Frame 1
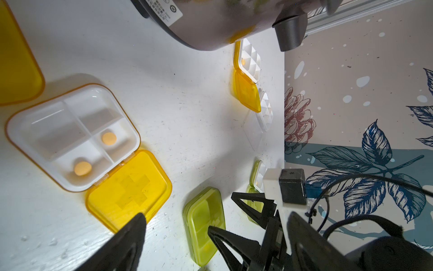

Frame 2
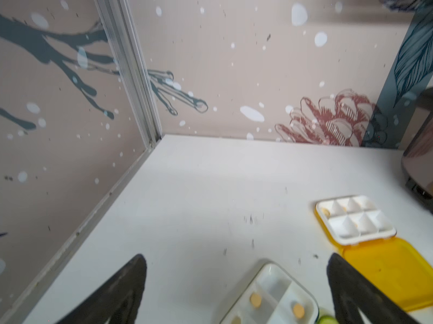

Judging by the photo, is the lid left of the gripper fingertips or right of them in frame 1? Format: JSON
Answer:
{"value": "left"}
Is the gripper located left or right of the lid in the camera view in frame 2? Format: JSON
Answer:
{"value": "left"}
